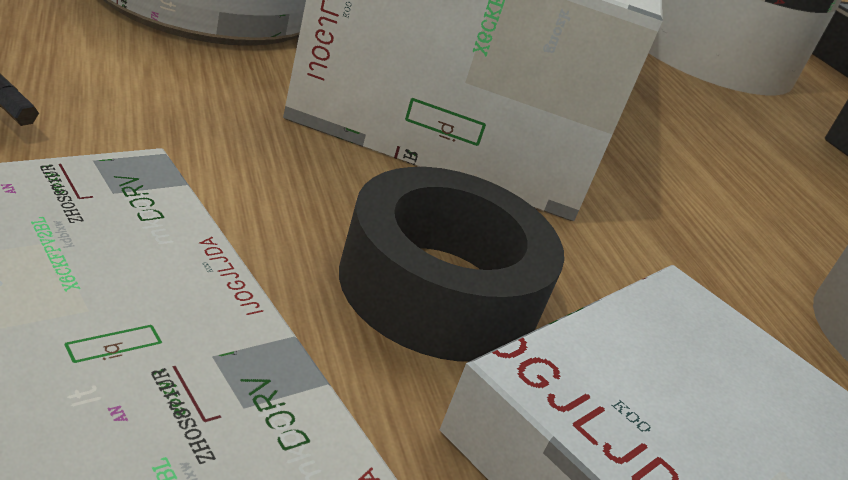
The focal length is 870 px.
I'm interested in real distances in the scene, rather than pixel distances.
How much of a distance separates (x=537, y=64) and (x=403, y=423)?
108mm

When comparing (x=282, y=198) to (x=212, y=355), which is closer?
(x=212, y=355)

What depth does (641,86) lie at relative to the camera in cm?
36.1

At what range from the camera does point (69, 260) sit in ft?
0.472

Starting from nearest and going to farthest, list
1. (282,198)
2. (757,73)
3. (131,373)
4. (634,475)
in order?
1. (131,373)
2. (634,475)
3. (282,198)
4. (757,73)

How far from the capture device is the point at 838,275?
0.243 m

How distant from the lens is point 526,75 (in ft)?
0.771

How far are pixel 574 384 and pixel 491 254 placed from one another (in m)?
0.060

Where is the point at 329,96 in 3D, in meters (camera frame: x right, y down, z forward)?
(-0.027, -0.041, 0.251)

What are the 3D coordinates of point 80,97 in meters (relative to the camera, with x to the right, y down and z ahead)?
(-0.094, -0.039, 0.239)

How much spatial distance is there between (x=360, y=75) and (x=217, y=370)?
0.132 meters

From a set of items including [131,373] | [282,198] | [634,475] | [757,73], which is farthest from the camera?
[757,73]

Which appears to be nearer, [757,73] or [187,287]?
[187,287]

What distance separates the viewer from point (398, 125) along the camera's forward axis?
251 mm

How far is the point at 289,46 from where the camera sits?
301 mm

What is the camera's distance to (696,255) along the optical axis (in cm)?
25.9

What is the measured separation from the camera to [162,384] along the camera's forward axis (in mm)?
128

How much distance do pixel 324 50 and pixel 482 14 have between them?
0.046 meters

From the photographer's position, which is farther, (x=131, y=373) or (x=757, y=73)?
(x=757, y=73)

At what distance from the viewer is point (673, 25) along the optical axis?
38.6 centimetres

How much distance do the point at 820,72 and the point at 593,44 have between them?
273 millimetres

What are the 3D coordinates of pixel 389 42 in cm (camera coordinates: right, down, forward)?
(-0.9, -5.4, 23.9)
